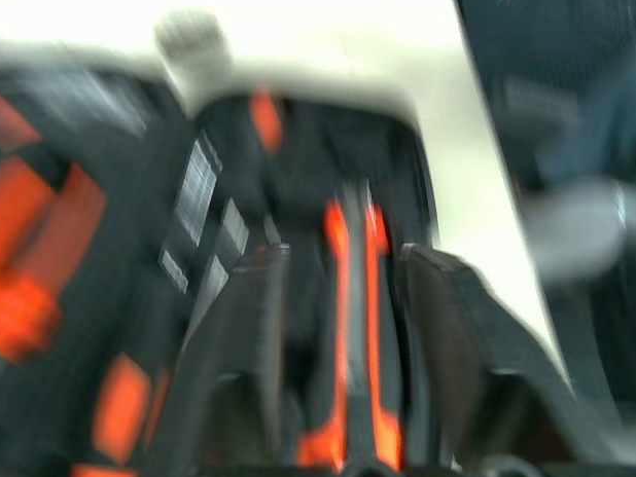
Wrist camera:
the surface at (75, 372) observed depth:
6.3 inches.
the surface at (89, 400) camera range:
6.1 inches.
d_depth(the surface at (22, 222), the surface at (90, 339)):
1.1 inches.
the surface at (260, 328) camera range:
2.6 inches.
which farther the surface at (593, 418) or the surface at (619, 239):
The surface at (619, 239).
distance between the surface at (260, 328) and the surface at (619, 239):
17.7 inches.
